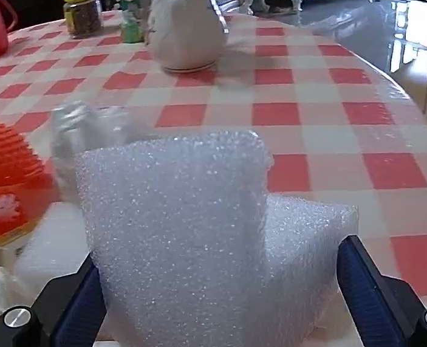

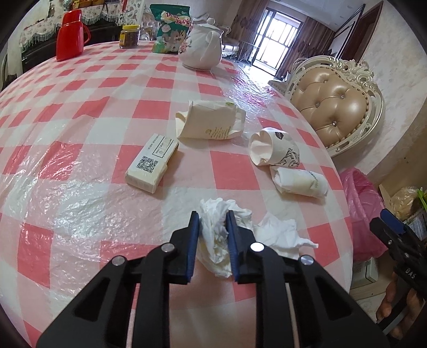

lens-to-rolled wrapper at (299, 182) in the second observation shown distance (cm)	18.3
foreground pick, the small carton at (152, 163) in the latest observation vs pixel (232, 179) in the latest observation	small carton at (152, 163) in the latest observation
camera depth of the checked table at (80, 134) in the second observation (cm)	16.4
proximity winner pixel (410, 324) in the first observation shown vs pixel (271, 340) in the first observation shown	pixel (410, 324) in the first observation shown
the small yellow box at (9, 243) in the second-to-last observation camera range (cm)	22.1
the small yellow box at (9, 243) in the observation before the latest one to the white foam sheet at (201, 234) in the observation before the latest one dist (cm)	19.4
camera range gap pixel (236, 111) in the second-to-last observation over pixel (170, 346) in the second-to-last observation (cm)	34.7
